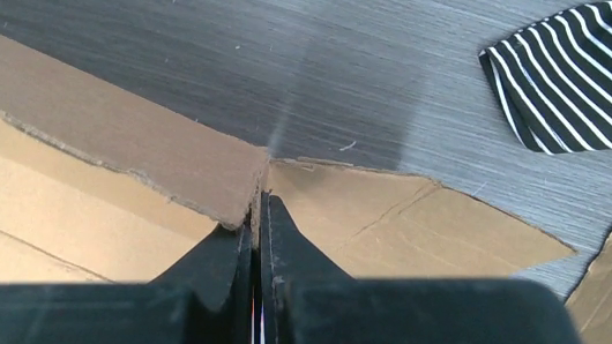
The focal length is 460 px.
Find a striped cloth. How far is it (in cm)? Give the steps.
Location: (561, 76)
Edges: (557, 14), (568, 151)
Span in the image = √((568 - 557)² + (151 - 14)²) = 137 px
Real span ≈ 8.9 cm
Depth = focal length · real span / span in the image = 460 · 8.9 / 137 = 29.9 cm
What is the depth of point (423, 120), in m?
0.310
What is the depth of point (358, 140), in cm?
31.5
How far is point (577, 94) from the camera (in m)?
0.286
